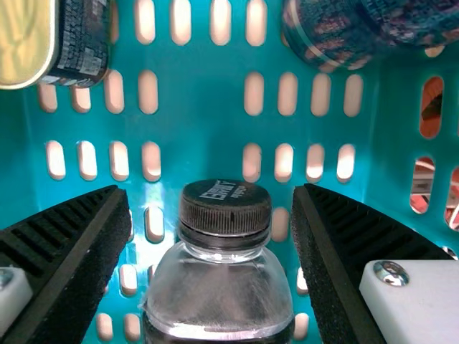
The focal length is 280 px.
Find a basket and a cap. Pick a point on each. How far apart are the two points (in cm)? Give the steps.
Basket: pixel (195, 137), depth ≈ 15.3 cm
Cap: pixel (225, 214), depth ≈ 10.5 cm
Difference across the image ≈ 3.8 cm
Depth difference = 15.3 - 10.5 = 4.8 cm
Straight-line distance = √(difference across the image² + depth difference²) = √(3.8² + 4.8²) = 6.1 cm
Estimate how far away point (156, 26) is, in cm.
14.0
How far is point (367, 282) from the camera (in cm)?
6.5
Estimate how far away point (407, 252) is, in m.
0.078
